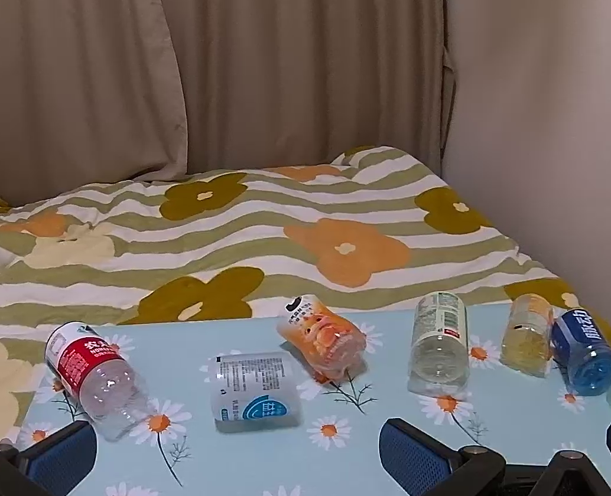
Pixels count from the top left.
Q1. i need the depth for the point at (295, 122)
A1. 1556 mm

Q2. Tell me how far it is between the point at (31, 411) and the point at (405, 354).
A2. 408 mm

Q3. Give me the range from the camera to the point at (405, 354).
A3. 470 mm

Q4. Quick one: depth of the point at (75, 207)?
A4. 1188 mm

